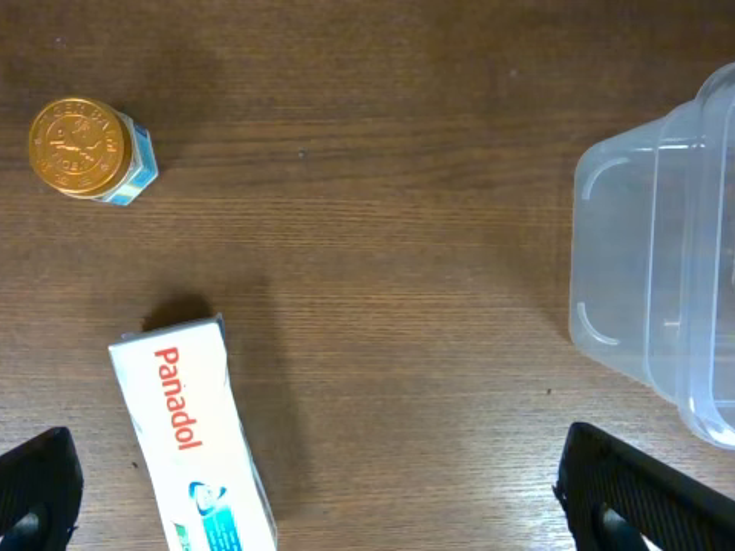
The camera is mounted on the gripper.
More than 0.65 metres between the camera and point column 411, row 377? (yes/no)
No

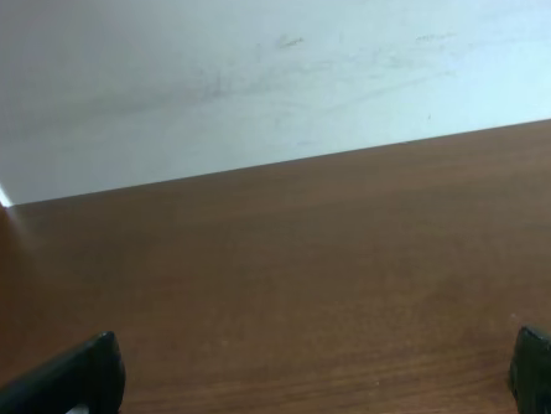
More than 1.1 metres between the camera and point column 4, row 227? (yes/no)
No

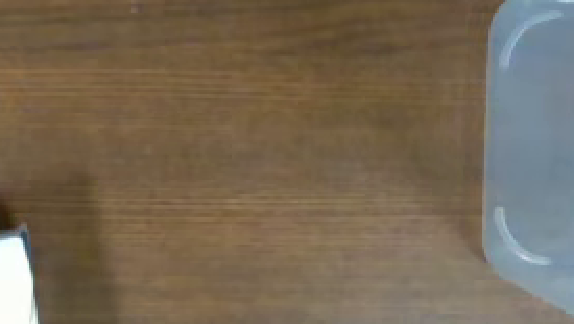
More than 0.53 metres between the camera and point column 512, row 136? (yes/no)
No

